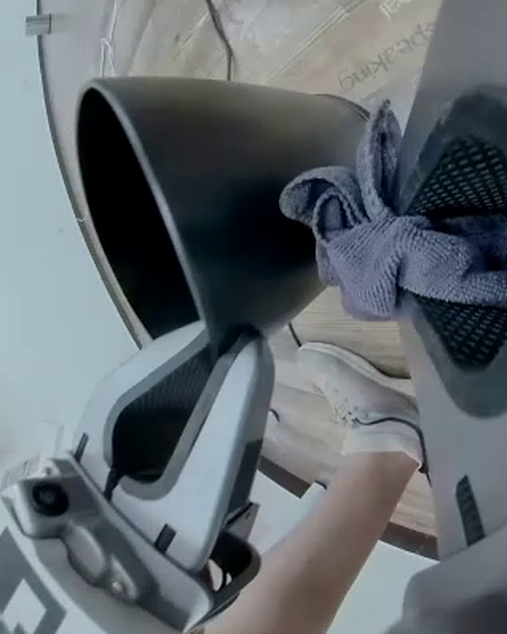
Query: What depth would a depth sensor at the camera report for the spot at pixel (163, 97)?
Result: 2.6 inches
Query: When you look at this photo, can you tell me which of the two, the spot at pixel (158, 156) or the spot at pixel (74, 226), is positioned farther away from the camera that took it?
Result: the spot at pixel (74, 226)
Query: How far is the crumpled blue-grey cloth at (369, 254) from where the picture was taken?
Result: 3.2 inches
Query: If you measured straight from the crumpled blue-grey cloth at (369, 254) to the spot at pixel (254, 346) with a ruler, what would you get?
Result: 2.4 inches
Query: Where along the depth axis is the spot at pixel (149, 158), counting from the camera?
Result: 2.4 inches
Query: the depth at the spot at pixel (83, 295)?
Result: 110.0 inches
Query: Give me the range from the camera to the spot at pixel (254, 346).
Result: 4.2 inches
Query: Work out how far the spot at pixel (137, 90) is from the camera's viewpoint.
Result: 2.5 inches
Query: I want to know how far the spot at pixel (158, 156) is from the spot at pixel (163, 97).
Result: 1.4 inches
